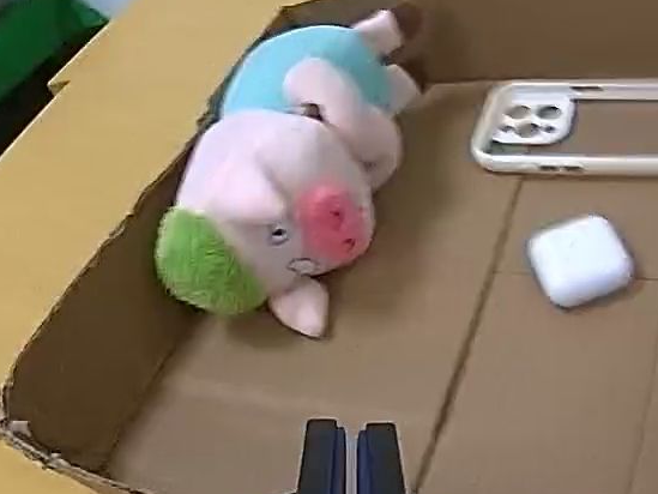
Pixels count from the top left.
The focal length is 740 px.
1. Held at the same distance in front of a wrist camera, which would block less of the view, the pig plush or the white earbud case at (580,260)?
The white earbud case
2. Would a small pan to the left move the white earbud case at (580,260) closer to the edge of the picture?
Yes
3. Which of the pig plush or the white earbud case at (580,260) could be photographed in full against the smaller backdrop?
The white earbud case
